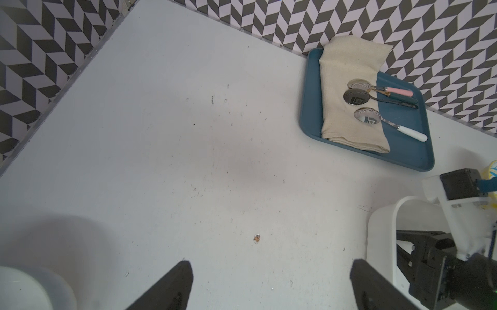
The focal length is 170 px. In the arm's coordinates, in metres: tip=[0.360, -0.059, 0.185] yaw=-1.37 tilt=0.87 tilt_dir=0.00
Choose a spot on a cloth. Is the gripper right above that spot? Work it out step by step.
Cloth: pixel (352, 58)
Where the gripper would land: (228, 242)
Error right in the image ≈ 0.250 m
Error up in the image ≈ 0.352 m
Image right, in the arm's axes = (cos(yaw), sin(yaw)) = (cos(-1.37), sin(-1.37)) = (0.199, -0.980)
Image up, in the arm's axes = (-sin(yaw), cos(yaw)) = (0.980, 0.199)
Move = error right × image right + error up × image up = 0.250 × (0.199, -0.980) + 0.352 × (0.980, 0.199) = (0.395, -0.175) m
New position = tip + move = (0.360, -0.059) + (0.395, -0.175) = (0.755, -0.234) m
Length of the move = √(0.395² + (-0.175)²) = 0.432 m
Lined up (within 0.02 m)? 0.432 ≥ 0.02, so no
